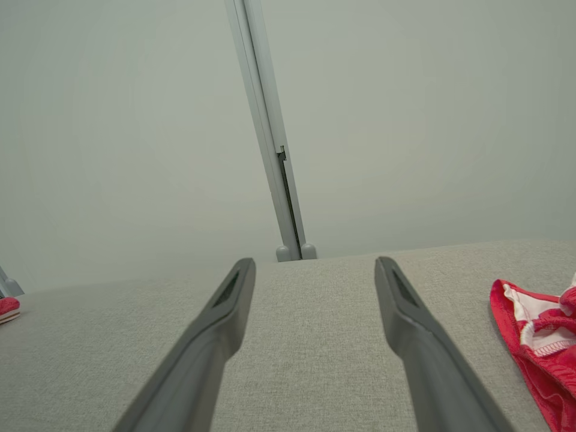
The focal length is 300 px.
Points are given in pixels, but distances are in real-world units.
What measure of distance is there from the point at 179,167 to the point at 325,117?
380 mm

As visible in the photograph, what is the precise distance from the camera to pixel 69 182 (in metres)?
0.835

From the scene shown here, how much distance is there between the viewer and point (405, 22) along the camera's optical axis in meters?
0.585

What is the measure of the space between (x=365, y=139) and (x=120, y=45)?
0.579 m

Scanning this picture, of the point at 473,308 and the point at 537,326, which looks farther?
the point at 473,308

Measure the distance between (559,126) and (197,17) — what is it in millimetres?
798

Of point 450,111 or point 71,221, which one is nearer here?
point 450,111

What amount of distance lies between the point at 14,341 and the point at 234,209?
0.491 m

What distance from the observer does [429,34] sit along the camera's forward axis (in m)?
0.583

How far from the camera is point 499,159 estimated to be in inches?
24.96

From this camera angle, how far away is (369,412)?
20.0cm

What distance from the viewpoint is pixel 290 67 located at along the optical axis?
65.1 cm

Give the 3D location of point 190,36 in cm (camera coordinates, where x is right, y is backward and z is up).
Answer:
(-20.5, -66.6, 38.0)

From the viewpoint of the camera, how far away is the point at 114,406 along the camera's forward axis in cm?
25.1

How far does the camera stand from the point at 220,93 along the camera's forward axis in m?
0.696

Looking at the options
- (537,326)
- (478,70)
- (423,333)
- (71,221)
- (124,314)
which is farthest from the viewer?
(71,221)

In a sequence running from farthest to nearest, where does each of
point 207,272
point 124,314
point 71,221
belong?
point 71,221 → point 207,272 → point 124,314

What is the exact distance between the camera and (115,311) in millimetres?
412

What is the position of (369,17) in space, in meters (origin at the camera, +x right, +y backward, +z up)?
(0.160, -0.593, 0.388)

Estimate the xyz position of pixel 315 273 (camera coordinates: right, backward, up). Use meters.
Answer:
(0.039, -0.409, -0.081)

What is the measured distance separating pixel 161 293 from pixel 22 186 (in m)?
0.721

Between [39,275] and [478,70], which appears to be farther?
[39,275]

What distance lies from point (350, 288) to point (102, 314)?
338mm
